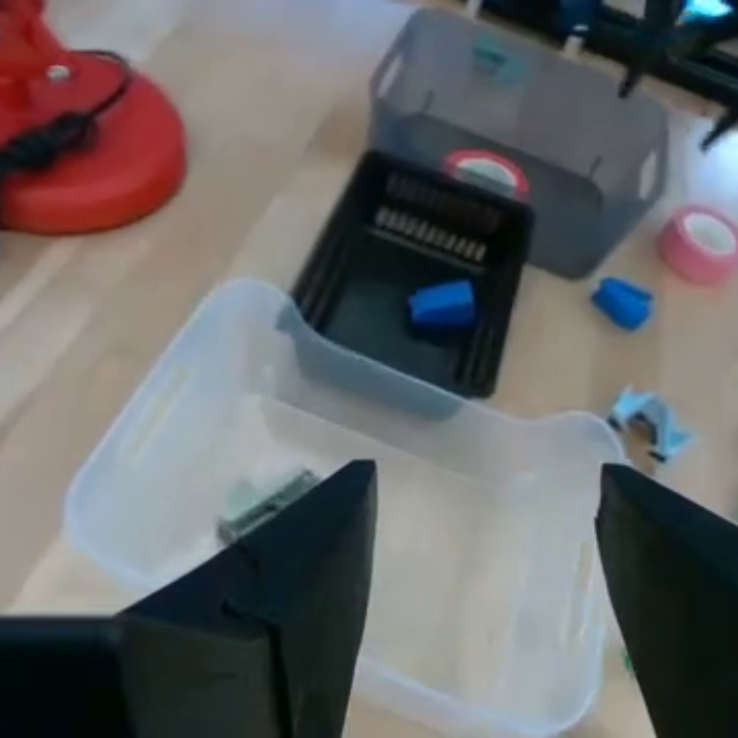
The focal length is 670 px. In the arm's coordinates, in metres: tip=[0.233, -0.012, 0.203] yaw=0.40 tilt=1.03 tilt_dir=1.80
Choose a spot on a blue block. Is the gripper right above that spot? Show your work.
Blue block: at (441, 306)
Spot straight below the gripper: (309, 726)
Gap right in the picture ≈ 0.052 m
Gap up in the picture ≈ 0.223 m
Picture right, in the arm's axes = (cos(yaw), sin(yaw)) = (cos(0.40), sin(0.40)) = (0.921, 0.389)
Picture up, in the arm's axes = (-sin(yaw), cos(yaw)) = (-0.389, 0.921)
Move = gap right × picture right + gap up × picture up = 0.052 × (0.921, 0.389) + 0.223 × (-0.389, 0.921) = (-0.039, 0.226) m
New position = tip + move = (0.233, -0.012) + (-0.039, 0.226) = (0.194, 0.214) m
Length of the move = √((-0.039)² + 0.226²) = 0.229 m
Lined up (within 0.02 m)? 0.229 ≥ 0.02, so no
